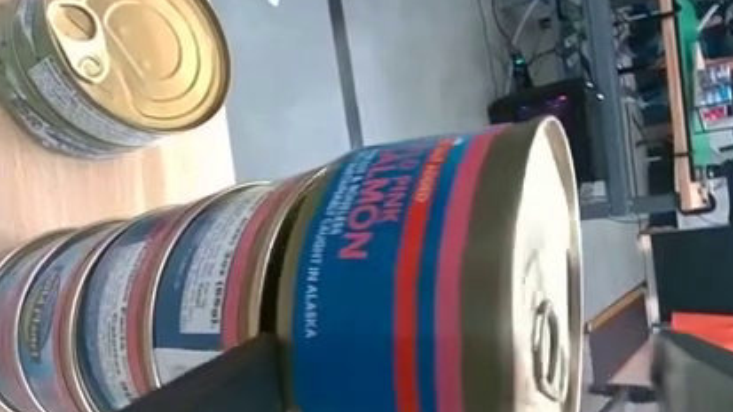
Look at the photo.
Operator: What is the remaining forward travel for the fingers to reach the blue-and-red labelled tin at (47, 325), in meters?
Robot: That'd be 0.061 meters.
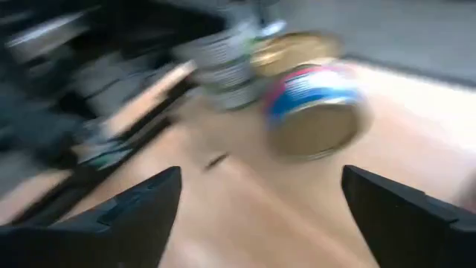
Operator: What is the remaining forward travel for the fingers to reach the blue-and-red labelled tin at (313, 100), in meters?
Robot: That'd be 0.099 meters.
